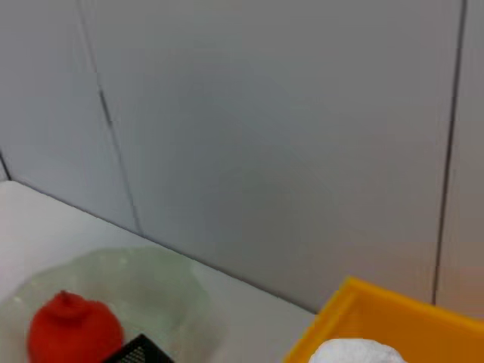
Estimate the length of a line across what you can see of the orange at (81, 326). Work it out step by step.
Physical size: about 8.3 cm
Opposite edges: (29, 326), (121, 326)
Size in the image = 121 - 29 = 92 px
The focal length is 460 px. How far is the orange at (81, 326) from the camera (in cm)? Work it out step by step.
Depth = focal length * physical size / size in the image = 460 * 8.3 / 92 = 41.5 cm
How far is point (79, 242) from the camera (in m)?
0.65
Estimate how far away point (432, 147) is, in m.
0.32
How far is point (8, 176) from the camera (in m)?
0.88
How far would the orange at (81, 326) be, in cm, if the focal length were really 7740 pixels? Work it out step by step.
Depth = focal length * physical size / size in the image = 7740 * 8.3 / 92 = 698.3 cm
